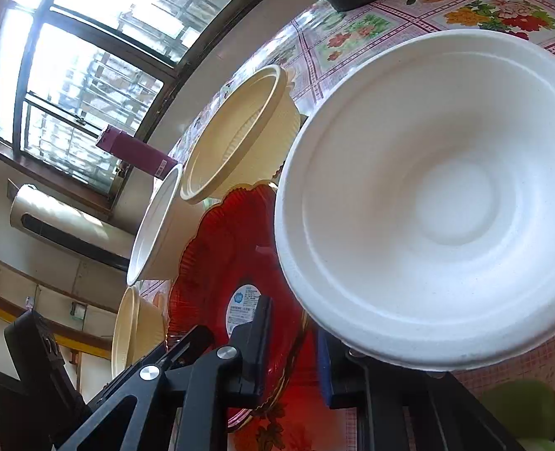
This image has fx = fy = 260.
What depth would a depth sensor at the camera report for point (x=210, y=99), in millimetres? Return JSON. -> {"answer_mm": 1219}
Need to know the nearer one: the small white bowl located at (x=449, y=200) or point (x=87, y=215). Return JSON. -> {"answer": "small white bowl located at (x=449, y=200)"}
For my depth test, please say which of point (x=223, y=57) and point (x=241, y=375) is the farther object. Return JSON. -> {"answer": "point (x=223, y=57)"}
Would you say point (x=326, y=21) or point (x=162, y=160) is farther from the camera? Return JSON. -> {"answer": "point (x=162, y=160)"}
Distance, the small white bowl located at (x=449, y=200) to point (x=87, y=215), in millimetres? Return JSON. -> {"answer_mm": 2289}
